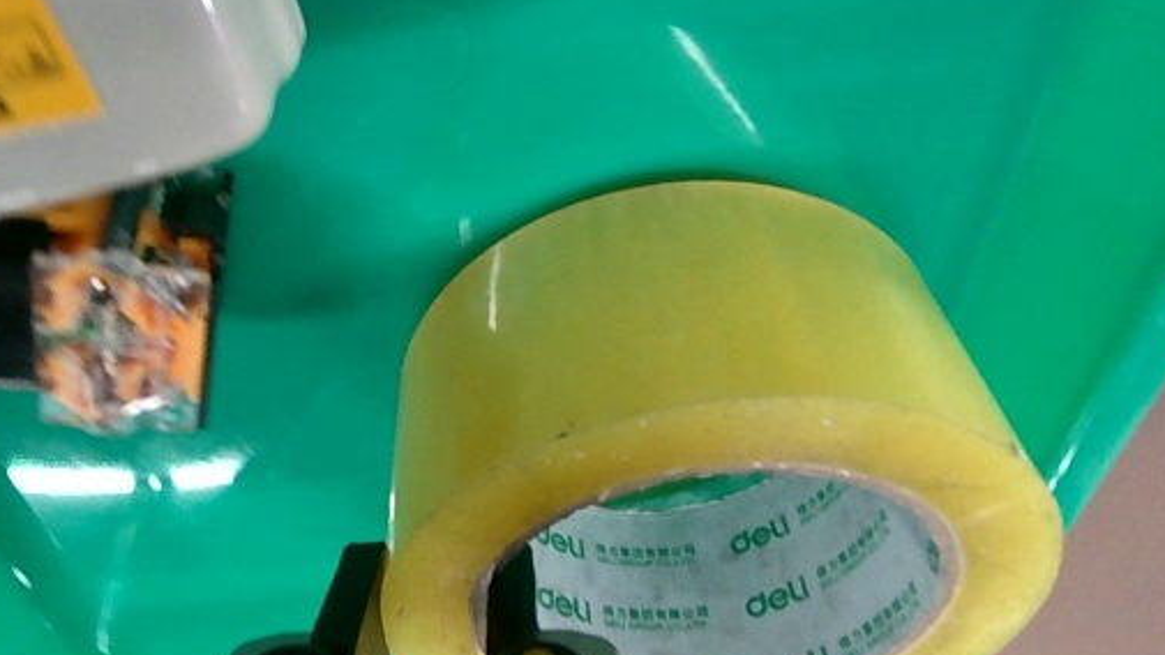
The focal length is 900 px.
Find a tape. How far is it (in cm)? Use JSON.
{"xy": [700, 390], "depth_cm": 12.0}
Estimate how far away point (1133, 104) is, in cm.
14.2
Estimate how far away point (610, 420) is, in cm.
12.0
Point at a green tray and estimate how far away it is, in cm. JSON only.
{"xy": [944, 26], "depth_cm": 14.2}
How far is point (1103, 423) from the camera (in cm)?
16.9
